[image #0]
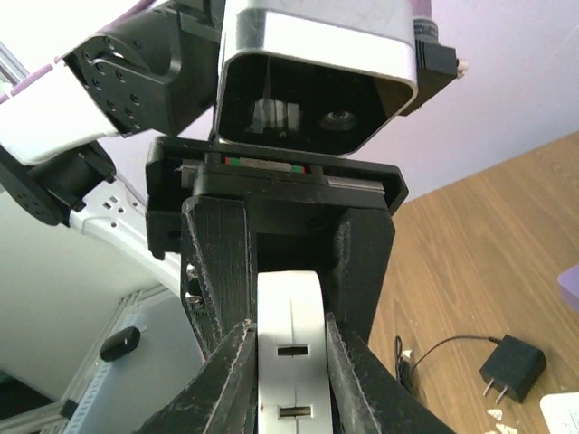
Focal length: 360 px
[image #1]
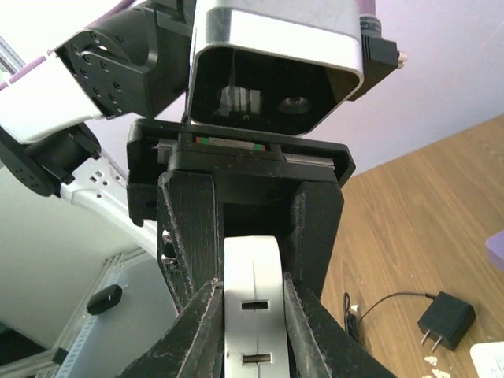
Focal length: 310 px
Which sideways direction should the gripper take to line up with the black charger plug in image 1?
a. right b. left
a
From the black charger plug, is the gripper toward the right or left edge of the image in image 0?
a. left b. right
a
